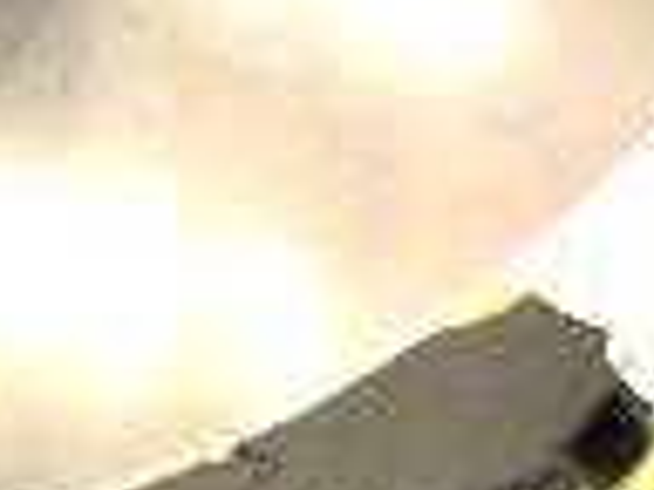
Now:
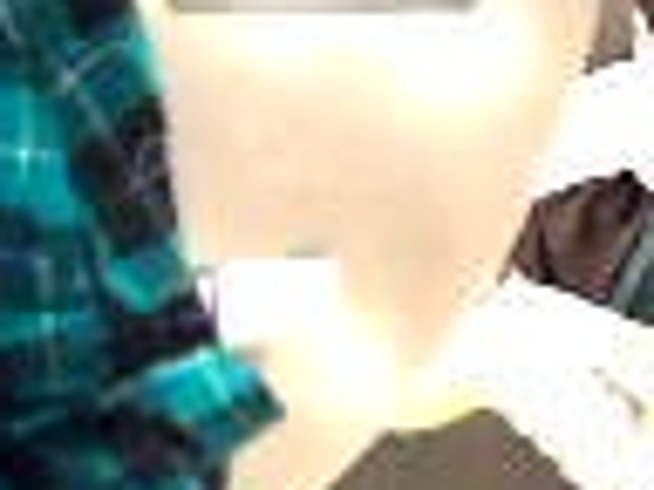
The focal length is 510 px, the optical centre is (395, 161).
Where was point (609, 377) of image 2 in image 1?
out of view
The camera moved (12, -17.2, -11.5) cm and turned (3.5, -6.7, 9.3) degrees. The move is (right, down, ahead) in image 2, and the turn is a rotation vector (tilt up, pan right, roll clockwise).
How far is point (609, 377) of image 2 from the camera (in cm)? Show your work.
In image 1: out of view, so can't triangulate
Depth by eye ≈ 52.2 cm
